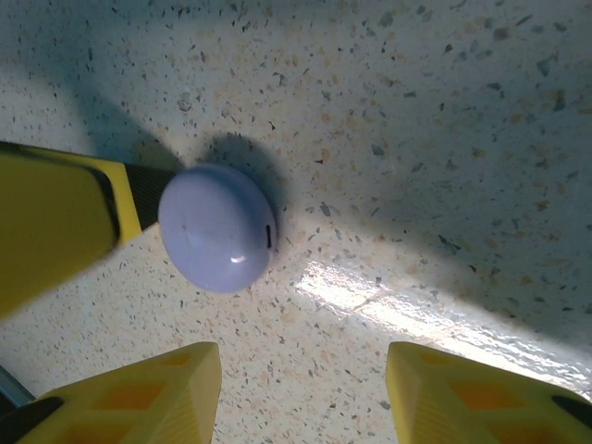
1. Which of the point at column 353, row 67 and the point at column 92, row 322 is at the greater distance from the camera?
The point at column 92, row 322.
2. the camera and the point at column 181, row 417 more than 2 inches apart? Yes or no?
Yes.
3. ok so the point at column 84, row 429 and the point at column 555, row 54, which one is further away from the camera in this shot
The point at column 555, row 54.
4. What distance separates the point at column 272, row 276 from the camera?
5.6 inches.
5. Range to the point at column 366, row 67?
4.1 inches.
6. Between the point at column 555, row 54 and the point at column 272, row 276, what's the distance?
4.3 inches.
